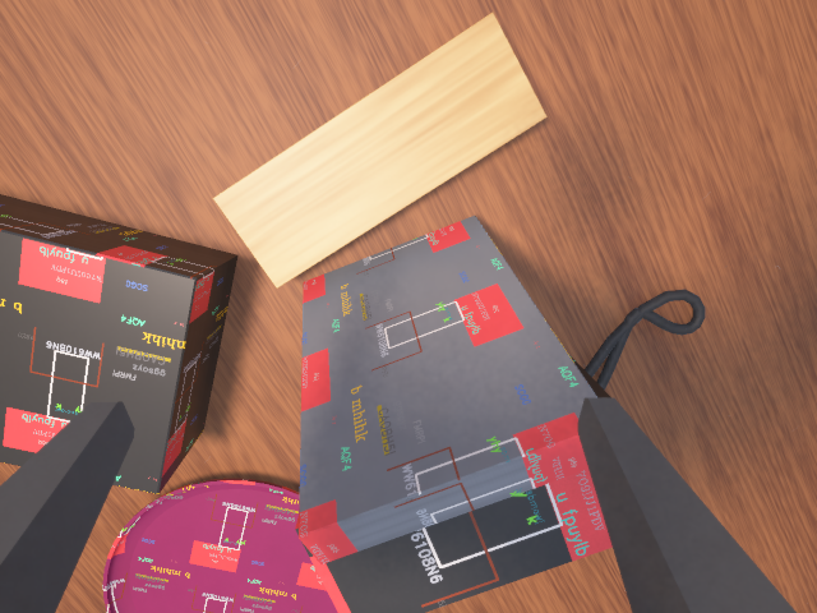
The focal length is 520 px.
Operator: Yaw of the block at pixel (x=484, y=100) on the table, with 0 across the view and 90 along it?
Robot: 32 degrees
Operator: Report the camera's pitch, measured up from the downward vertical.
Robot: 15 degrees
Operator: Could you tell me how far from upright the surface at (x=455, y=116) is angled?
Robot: 90 degrees
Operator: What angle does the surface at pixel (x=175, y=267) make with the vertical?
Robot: 1 degree
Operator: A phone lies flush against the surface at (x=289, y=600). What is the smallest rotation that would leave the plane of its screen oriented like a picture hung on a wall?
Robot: 90 degrees
